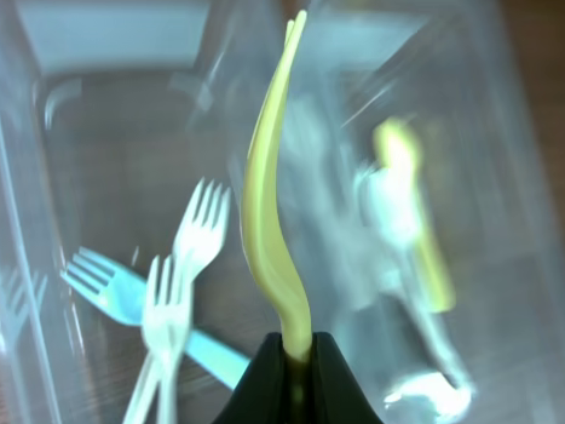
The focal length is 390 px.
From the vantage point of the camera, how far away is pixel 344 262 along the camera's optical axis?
0.291 m

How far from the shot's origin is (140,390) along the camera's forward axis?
234 millimetres

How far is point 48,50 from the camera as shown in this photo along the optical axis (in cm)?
23.1

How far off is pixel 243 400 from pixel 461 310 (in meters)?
0.309

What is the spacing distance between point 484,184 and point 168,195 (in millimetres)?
280

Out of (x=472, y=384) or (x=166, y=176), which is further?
(x=472, y=384)

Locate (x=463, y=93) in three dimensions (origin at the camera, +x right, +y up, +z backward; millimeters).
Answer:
(174, 113, -367)

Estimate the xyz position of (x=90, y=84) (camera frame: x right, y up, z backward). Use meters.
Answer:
(-0.121, 0.080, -0.252)

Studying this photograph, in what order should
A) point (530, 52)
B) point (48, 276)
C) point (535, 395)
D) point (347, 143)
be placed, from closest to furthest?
1. point (48, 276)
2. point (347, 143)
3. point (535, 395)
4. point (530, 52)

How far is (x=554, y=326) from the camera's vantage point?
0.357m

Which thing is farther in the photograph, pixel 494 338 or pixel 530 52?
pixel 530 52

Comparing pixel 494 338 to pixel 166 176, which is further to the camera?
pixel 494 338

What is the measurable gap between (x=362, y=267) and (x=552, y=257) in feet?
0.718

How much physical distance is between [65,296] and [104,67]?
0.143 metres

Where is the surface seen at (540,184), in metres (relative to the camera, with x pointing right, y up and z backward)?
(0.262, 0.028, -0.383)

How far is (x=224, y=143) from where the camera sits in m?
0.276

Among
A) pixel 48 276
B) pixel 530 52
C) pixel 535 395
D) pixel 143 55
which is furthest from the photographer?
pixel 530 52

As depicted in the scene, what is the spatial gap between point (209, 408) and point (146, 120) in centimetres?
18.8

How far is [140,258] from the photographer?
0.246m

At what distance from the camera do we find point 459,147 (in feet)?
1.159

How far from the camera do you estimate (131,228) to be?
0.247 metres

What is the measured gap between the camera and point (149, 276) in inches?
9.68

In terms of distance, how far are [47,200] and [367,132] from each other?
0.755ft
